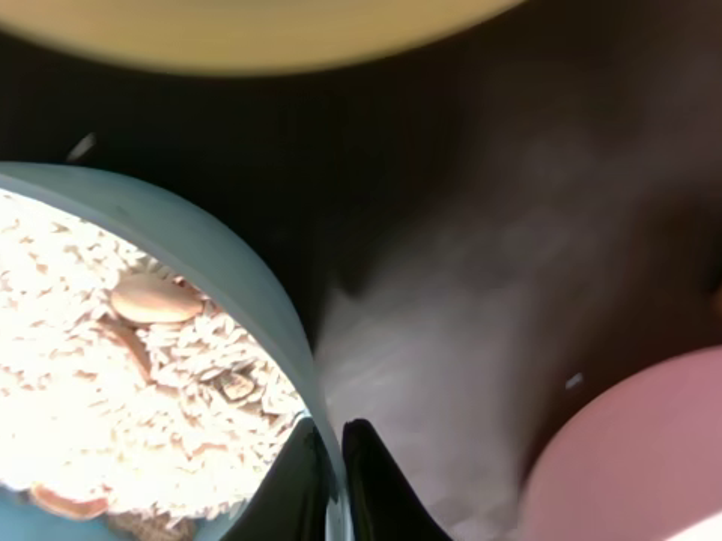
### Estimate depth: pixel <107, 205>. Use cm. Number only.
8.4

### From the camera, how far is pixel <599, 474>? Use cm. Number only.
10.2

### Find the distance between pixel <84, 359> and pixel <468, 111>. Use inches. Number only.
4.0

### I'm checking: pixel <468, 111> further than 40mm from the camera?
Yes

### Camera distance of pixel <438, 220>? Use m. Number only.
0.105

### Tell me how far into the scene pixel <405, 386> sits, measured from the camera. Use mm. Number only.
124

